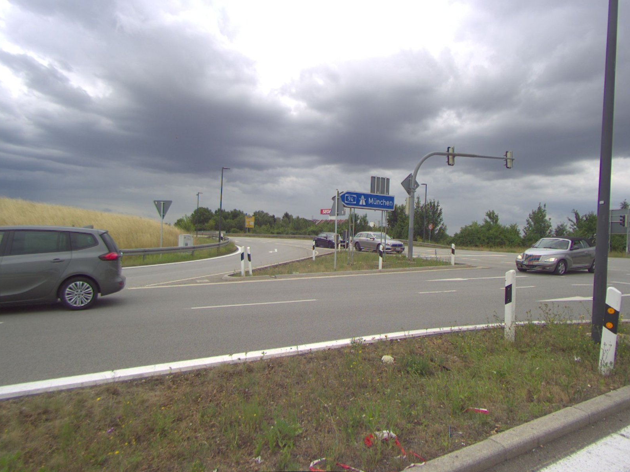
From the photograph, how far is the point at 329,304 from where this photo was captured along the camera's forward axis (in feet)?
26.8

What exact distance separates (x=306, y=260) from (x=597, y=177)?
1478 cm

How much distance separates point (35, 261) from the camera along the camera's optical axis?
706 centimetres

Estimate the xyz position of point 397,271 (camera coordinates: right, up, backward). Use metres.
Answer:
(3.14, -1.32, -14.83)

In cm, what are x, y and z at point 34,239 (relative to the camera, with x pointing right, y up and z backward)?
(-552, -7, -753)

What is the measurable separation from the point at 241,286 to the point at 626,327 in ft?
27.3

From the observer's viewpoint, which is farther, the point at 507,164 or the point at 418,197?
the point at 418,197

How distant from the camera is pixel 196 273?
13.4 metres

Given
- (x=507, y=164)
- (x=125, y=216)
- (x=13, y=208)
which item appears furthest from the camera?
(x=125, y=216)

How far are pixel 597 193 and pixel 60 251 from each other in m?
9.05

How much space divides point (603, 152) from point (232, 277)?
33.2ft

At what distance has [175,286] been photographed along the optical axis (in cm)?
1056

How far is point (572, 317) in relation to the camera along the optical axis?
7.31 m

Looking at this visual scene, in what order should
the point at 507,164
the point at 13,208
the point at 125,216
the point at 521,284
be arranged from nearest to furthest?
the point at 521,284
the point at 507,164
the point at 13,208
the point at 125,216

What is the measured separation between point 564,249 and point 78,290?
56.0ft

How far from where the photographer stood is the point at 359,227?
66486 mm

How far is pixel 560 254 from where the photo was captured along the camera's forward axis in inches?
621

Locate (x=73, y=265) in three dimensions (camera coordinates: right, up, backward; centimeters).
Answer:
(-472, -56, -747)

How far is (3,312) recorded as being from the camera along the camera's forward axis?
22.7 ft

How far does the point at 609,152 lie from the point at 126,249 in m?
8.53

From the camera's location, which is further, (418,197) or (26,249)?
(418,197)

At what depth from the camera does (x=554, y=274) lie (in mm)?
14701

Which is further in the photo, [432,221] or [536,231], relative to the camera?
[432,221]
